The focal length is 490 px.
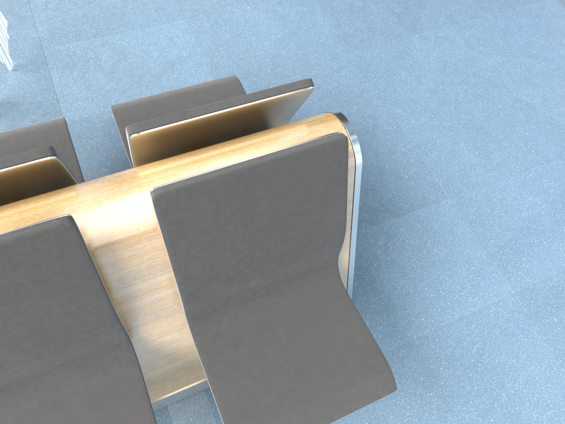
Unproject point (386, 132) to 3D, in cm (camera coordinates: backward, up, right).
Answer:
(-238, 38, 51)

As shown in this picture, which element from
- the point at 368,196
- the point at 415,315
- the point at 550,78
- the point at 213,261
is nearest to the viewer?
the point at 213,261

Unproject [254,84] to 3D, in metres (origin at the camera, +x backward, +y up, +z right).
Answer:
(-2.45, 0.64, -0.14)

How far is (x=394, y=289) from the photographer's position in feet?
6.48

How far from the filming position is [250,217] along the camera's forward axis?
3.96 feet

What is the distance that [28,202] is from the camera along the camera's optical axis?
1.15m

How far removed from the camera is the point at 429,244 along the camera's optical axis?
2.09 meters

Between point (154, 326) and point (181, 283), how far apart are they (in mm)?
247

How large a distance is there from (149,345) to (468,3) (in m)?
2.68

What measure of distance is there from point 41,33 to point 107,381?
75.5 inches

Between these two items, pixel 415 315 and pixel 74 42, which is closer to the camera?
pixel 415 315

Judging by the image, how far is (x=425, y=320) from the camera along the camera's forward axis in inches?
75.8

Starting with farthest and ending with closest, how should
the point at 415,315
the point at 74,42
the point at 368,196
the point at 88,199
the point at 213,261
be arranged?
the point at 74,42 → the point at 368,196 → the point at 415,315 → the point at 213,261 → the point at 88,199

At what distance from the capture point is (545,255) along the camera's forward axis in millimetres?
2125

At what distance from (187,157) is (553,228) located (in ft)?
5.76

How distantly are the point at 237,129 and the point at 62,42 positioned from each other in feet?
5.09

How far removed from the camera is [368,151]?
231 centimetres

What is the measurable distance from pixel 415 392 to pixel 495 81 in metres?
1.73

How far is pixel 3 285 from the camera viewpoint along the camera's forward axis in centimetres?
103

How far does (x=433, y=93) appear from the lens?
2.54 meters

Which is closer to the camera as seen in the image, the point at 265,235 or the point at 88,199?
the point at 88,199

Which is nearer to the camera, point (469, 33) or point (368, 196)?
point (368, 196)

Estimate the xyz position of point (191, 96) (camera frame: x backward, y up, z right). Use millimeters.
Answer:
(-1832, 431, -342)
